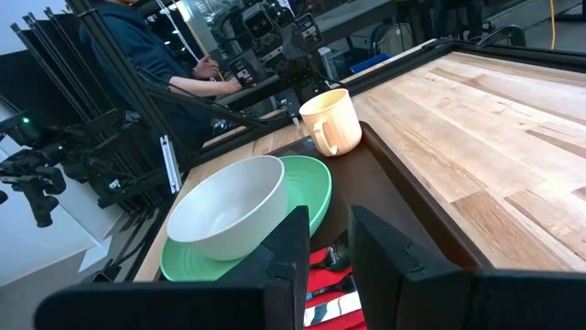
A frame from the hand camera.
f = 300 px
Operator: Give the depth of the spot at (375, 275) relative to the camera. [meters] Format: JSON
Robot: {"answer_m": 0.073}
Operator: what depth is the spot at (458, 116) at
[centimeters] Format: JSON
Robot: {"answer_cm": 45.9}
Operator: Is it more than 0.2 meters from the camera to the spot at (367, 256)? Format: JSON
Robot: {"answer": false}
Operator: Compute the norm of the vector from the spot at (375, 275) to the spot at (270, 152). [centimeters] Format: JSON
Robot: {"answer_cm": 54.2}
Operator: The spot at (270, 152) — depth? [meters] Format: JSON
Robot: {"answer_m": 0.607}
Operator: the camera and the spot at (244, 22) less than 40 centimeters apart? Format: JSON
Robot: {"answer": false}
